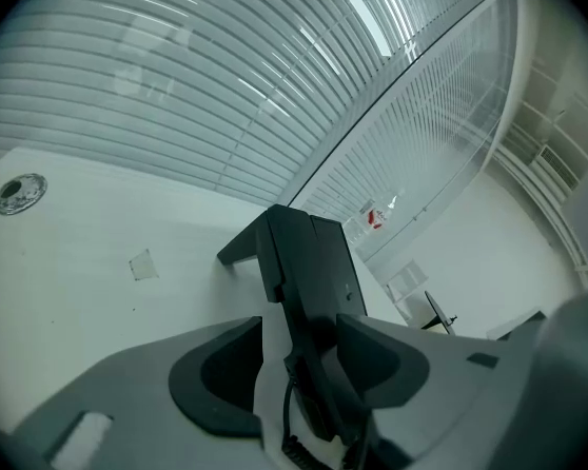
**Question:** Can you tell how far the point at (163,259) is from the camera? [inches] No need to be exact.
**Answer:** 5 inches.

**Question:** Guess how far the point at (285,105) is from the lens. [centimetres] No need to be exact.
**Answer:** 23 centimetres.

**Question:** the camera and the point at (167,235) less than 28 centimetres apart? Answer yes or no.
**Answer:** Yes.

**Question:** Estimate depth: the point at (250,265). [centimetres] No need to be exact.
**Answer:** 19 centimetres.

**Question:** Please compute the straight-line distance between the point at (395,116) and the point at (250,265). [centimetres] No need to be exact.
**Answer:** 50 centimetres.

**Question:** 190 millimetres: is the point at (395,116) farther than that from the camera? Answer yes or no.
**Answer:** Yes.

